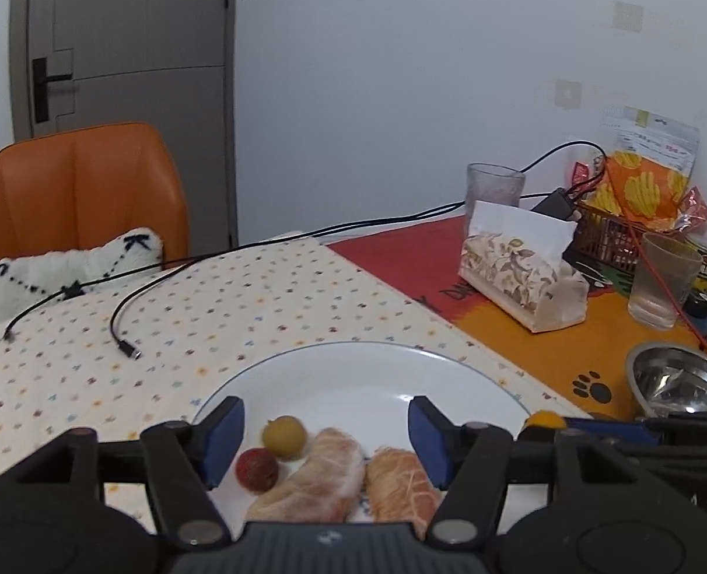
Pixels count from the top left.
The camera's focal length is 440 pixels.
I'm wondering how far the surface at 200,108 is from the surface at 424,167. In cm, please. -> The distance separating the surface at 424,167 and the surface at 200,108 is roughly 102.8 cm.
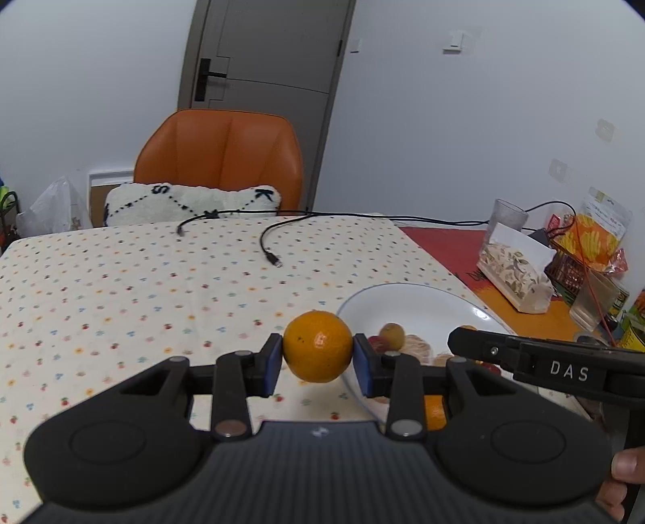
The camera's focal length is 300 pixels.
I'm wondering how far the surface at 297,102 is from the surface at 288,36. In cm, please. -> The distance separating the surface at 288,36 and the surface at 297,102 is roughly 41.0 cm.
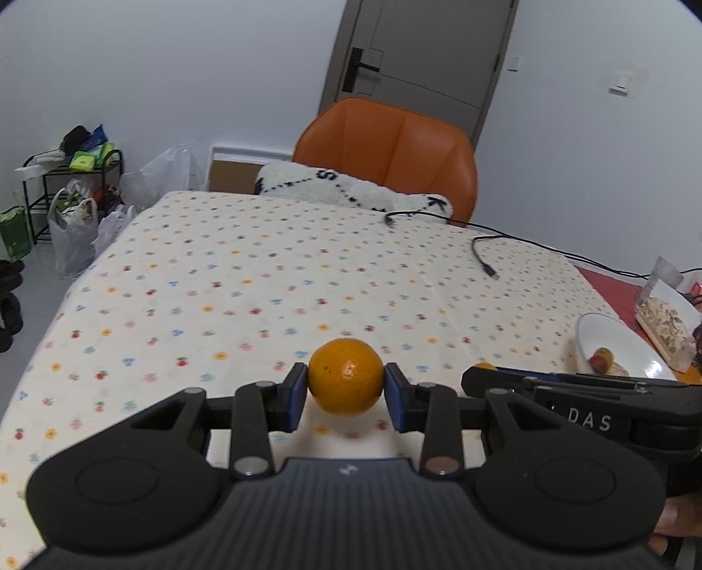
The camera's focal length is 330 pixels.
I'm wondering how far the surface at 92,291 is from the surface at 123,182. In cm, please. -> The distance separating the surface at 123,182 and the surface at 92,291 is roughly 136.8 cm.
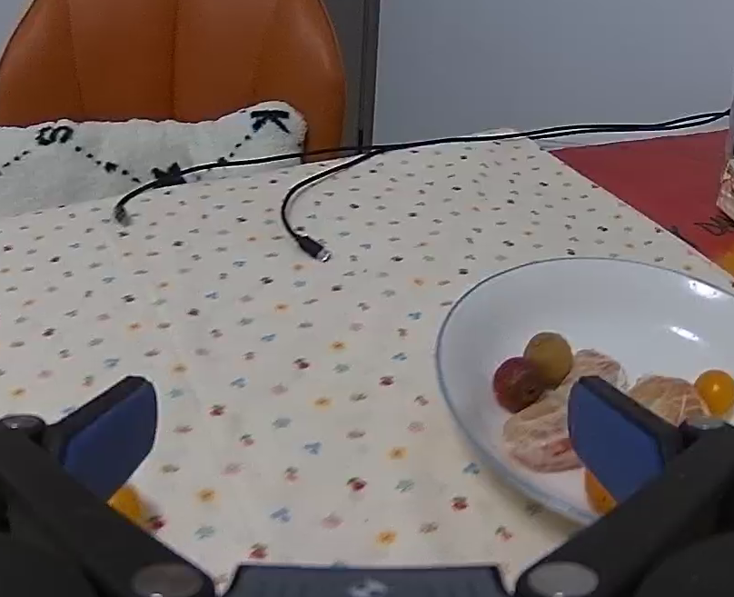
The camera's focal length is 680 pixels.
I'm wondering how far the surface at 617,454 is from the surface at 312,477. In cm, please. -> The distance separating the surface at 312,477 and the surface at 617,454 is roughly 19.5 cm.
